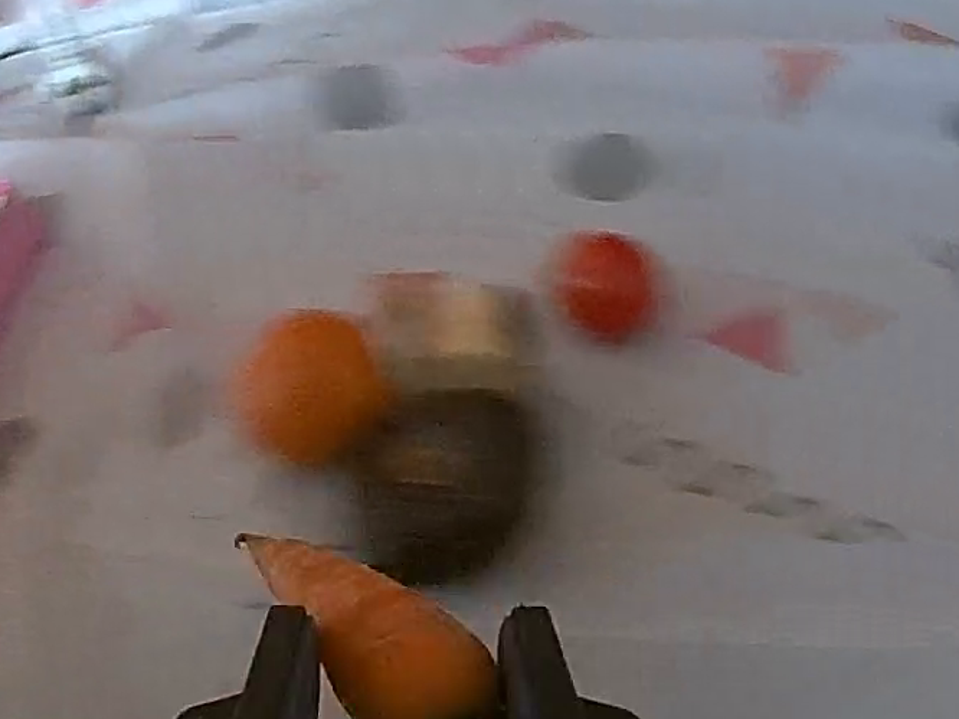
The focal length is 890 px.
In the depth comparison of the small tan cylinder located at [455, 327] and the small carrot located at [389, 636], the closer one is the small carrot.
For the dark round fruit located at [439, 492] versus the red tomato located at [604, 284], closer to the camera is the dark round fruit.
Side to side, the width of the red tomato located at [604, 284] is about 3 centimeters.
